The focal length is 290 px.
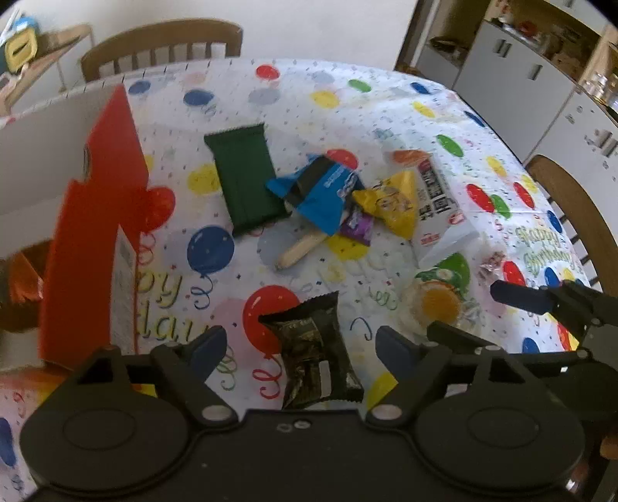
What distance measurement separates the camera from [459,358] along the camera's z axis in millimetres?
85

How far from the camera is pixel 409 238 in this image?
0.809ft

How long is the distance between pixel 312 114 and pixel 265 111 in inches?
2.33

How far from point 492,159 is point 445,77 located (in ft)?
7.793

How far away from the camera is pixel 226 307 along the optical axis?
7.70 inches

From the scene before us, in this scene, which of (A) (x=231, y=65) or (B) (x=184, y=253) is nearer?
(B) (x=184, y=253)

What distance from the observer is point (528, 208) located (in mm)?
324

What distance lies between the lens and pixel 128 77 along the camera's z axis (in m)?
0.344

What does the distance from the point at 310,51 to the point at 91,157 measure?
3.697 ft

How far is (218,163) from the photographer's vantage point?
0.688 feet

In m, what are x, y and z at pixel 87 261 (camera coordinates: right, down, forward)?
(-0.110, -0.001, 0.117)

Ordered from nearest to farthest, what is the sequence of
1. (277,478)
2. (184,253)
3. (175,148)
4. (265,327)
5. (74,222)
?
(277,478), (74,222), (265,327), (184,253), (175,148)

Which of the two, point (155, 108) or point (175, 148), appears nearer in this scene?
point (175, 148)

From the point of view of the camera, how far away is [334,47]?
92.2 cm

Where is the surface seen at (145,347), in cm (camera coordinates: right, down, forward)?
(-10.9, 5.8, 17.1)

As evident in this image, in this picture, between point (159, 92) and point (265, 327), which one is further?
point (159, 92)

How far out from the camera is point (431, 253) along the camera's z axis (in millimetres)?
229

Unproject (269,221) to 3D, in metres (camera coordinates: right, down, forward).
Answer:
(-0.029, -0.035, 0.234)

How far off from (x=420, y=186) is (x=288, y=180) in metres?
0.120

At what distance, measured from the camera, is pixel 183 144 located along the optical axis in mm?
273

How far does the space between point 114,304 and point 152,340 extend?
0.140 ft

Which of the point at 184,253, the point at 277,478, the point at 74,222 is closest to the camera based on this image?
the point at 277,478

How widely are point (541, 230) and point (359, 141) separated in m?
0.291
